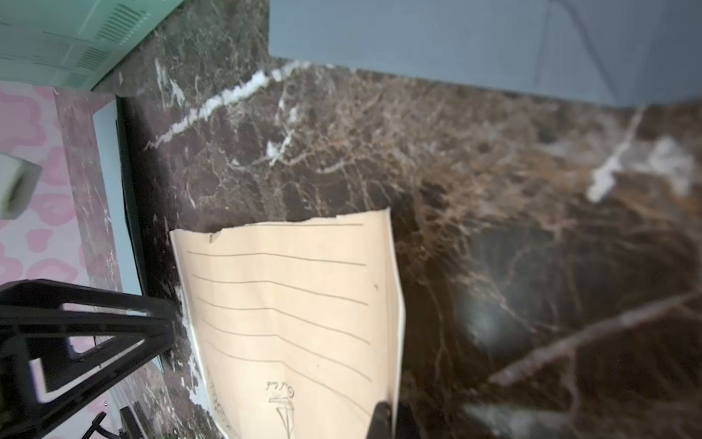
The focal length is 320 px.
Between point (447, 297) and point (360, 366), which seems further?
point (360, 366)

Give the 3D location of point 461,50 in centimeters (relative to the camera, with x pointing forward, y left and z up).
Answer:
(7.0, -2.5, 3.5)

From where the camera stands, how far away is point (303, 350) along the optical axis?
134 mm

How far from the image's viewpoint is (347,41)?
9.5 cm

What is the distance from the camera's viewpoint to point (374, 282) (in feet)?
0.326

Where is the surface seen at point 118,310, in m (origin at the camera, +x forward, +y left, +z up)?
(0.203, 0.134, -0.051)

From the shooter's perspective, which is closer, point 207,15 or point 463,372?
point 463,372

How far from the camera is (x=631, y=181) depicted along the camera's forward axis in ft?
0.167

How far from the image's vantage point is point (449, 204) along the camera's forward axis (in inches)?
3.06

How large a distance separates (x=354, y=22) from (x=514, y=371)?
0.095 m

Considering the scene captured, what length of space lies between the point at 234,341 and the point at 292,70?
0.455 ft

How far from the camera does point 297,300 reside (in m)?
0.133

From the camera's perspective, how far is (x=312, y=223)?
119mm

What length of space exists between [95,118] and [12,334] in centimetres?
25.5

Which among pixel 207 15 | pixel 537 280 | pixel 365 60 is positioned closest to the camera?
pixel 537 280

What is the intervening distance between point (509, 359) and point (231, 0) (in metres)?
0.156

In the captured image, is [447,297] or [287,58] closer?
[447,297]

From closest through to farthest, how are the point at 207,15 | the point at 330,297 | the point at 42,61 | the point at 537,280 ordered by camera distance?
the point at 537,280 → the point at 330,297 → the point at 207,15 → the point at 42,61

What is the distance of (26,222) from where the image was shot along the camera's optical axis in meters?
0.577

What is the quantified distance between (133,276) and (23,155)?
39.6cm

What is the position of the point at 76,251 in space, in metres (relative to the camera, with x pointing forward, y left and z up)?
(0.623, 0.476, -0.056)

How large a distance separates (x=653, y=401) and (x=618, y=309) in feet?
0.055

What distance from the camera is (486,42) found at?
6.6cm
